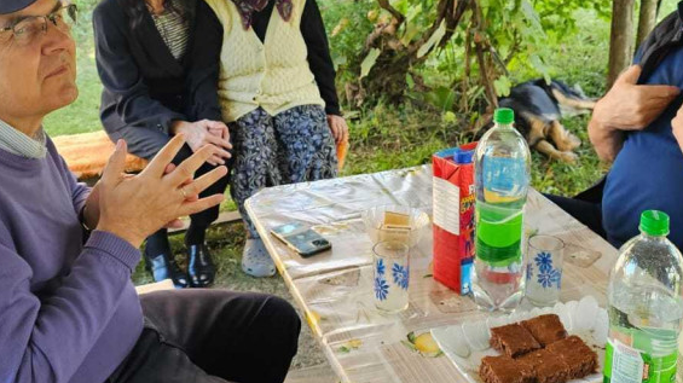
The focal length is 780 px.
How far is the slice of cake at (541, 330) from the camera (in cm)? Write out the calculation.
Edge pixels: (521, 323), (567, 334)
Physical size ≈ 7.9 cm
Size in pixels = √((567 − 521)² + (334 − 323)²) = 47 px
Distance from the camera = focal length × physical size / size in pixels = 780 × 7.9 / 47 = 131.1 cm
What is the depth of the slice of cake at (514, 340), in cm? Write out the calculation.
Edge pixels: (489, 342), (539, 342)
Physical size ≈ 8.1 cm
Size in pixels = 539 − 489 = 50 px
Distance from the camera = focal length × physical size / size in pixels = 780 × 8.1 / 50 = 126.4 cm
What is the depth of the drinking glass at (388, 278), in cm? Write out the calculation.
Edge pixels: (391, 247), (390, 312)
Physical size ≈ 12.3 cm
Size in pixels = √((391 − 390)² + (312 − 247)²) = 65 px
Distance from the camera = focal length × physical size / size in pixels = 780 × 12.3 / 65 = 147.6 cm
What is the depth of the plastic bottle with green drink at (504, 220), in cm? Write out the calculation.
Edge pixels: (503, 107), (500, 309)
Physical size ≈ 38.6 cm
Size in pixels = √((503 − 500)² + (309 − 107)²) = 202 px
Distance from the camera = focal length × physical size / size in pixels = 780 × 38.6 / 202 = 149.0 cm
